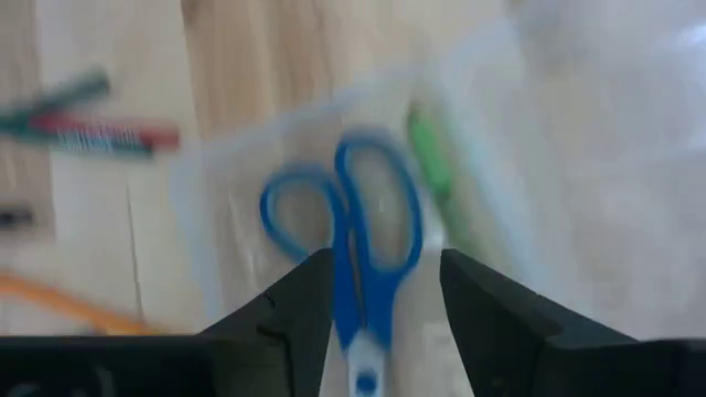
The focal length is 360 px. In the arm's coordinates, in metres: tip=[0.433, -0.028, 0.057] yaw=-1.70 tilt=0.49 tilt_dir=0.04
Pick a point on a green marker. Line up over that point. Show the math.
Green marker: pixel (434, 165)
Spot straight below the gripper: (387, 256)
Offset right in the picture ≈ 0.023 m
Offset up in the picture ≈ 0.044 m
Picture right, in the arm's axes = (cos(yaw), sin(yaw)) = (cos(-1.70), sin(-1.70)) = (-0.129, -0.992)
Picture up, in the arm's axes = (-sin(yaw), cos(yaw)) = (0.992, -0.129)
Move = offset right × picture right + offset up × picture up = 0.023 × (-0.129, -0.992) + 0.044 × (0.992, -0.129) = (0.041, -0.028) m
Target = tip + move = (0.433, -0.028) + (0.041, -0.028) = (0.474, -0.056) m
Length of the move = √(0.041² + (-0.028)²) = 0.050 m
Lined up before moving (within 0.02 m)? 0.050 ≥ 0.02, so no
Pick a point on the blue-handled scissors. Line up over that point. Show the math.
Blue-handled scissors: pixel (352, 238)
Spot straight below the gripper: (387, 256)
Offset right in the picture ≈ -0.017 m
Offset up in the picture ≈ 0.009 m
Picture right, in the arm's axes = (cos(yaw), sin(yaw)) = (cos(-1.70), sin(-1.70)) = (-0.129, -0.992)
Picture up, in the arm's axes = (-sin(yaw), cos(yaw)) = (0.992, -0.129)
Move = offset right × picture right + offset up × picture up = -0.017 × (-0.129, -0.992) + 0.009 × (0.992, -0.129) = (0.011, 0.016) m
Target = tip + move = (0.433, -0.028) + (0.011, 0.016) = (0.444, -0.012) m
Length of the move = √(0.011² + 0.016²) = 0.019 m
Lined up before moving (within 0.02 m)? 0.019 < 0.02, so yes
